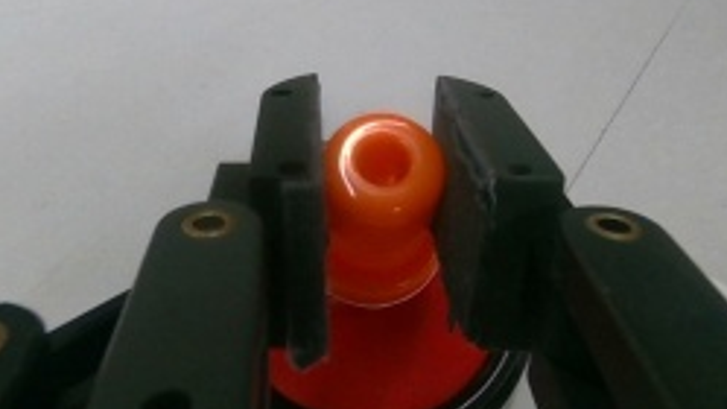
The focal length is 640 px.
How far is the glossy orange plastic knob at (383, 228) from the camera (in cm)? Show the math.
Physical span ≈ 3.1 cm
Opposite edges: (383, 115), (383, 305)
Span in pixels = 305 - 115 = 190 px
Distance = focal length * physical span / span in pixels = 640 * 3.1 / 190 = 10.4 cm
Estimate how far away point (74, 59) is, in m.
0.164
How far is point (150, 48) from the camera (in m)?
0.167
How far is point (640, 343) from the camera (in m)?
0.057
